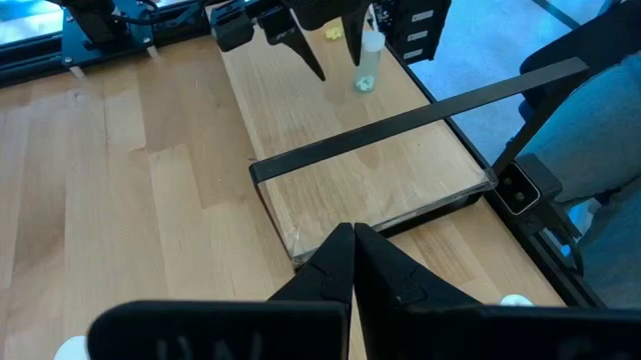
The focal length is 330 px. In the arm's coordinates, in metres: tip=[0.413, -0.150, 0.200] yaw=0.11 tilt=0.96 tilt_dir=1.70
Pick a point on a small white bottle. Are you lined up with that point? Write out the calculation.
Small white bottle: pixel (366, 75)
Where the gripper would land, going straight down: (343, 341)
Gap right in the picture ~ 0.031 m
Gap up in the picture ~ 0.250 m
Picture right, in the arm's axes = (cos(yaw), sin(yaw)) = (cos(0.11), sin(0.11)) = (0.994, 0.110)
Picture up, in the arm's axes = (-sin(yaw), cos(yaw)) = (-0.110, 0.994)
Move = gap right * picture right + gap up * picture up = 0.031 * (0.994, 0.110) + 0.250 * (-0.110, 0.994) = (0.003, 0.252) m
Goal = tip + move = (0.413, -0.150) + (0.003, 0.252) = (0.416, 0.102) m
Length of the move = sqrt(0.003**2 + 0.252**2) = 0.252 m
Lined up (within 0.02 m)? 0.252 >= 0.02, so no
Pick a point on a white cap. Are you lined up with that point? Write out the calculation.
White cap: pixel (373, 36)
Where the gripper would land, going straight down: (343, 341)
Gap right in the picture ~ 0.036 m
Gap up in the picture ~ 0.258 m
Picture right, in the arm's axes = (cos(yaw), sin(yaw)) = (cos(0.11), sin(0.11)) = (0.994, 0.110)
Picture up, in the arm's axes = (-sin(yaw), cos(yaw)) = (-0.110, 0.994)
Move = gap right * picture right + gap up * picture up = 0.036 * (0.994, 0.110) + 0.258 * (-0.110, 0.994) = (0.007, 0.260) m
Goal = tip + move = (0.413, -0.150) + (0.007, 0.260) = (0.420, 0.110) m
Length of the move = sqrt(0.007**2 + 0.260**2) = 0.260 m
Lined up (within 0.02 m)? 0.260 >= 0.02, so no
